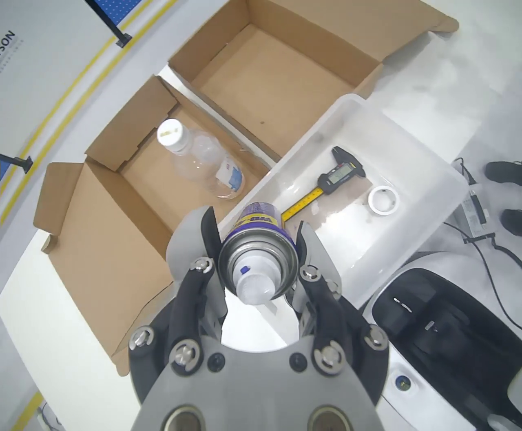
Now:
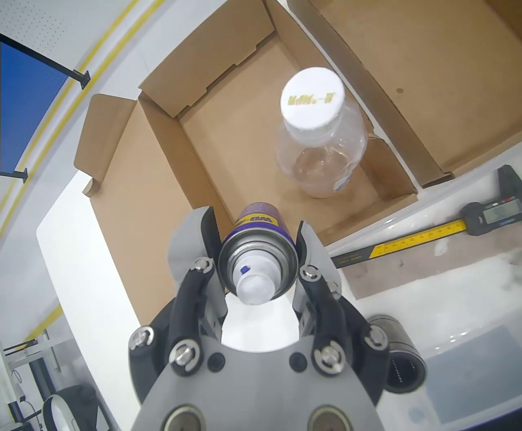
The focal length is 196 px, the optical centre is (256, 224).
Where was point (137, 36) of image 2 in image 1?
[76, 119]
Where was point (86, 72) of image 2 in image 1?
[28, 157]
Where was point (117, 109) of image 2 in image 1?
[68, 172]
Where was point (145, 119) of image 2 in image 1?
[92, 174]
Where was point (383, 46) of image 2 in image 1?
[246, 99]
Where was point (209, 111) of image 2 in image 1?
[143, 161]
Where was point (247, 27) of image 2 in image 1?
[157, 103]
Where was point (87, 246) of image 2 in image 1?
[49, 301]
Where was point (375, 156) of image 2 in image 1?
[252, 162]
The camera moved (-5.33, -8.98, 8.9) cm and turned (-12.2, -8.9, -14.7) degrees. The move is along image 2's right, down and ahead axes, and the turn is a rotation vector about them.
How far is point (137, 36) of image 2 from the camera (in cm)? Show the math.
Same point in image 1: (76, 119)
Lens distortion: too large to triangulate
Estimated depth ~ 147.8 cm
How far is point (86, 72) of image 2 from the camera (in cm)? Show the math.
Same point in image 1: (28, 157)
Lens distortion: too large to triangulate
Estimated depth ~ 170.0 cm
